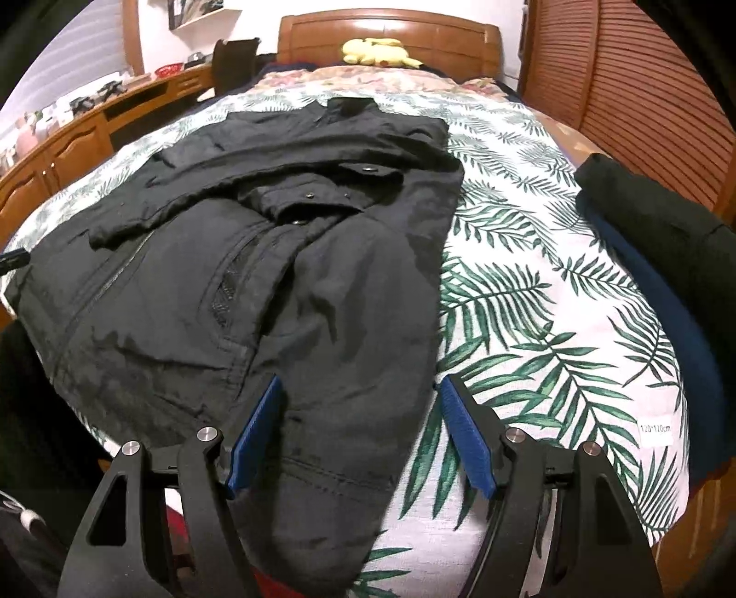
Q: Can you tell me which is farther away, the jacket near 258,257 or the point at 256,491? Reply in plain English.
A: That's the jacket near 258,257.
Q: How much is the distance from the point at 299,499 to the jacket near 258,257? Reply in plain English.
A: That's roughly 12.7 cm.
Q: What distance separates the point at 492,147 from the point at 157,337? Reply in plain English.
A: 53.7 cm
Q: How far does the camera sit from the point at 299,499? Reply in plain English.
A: 8.5 cm, roughly.
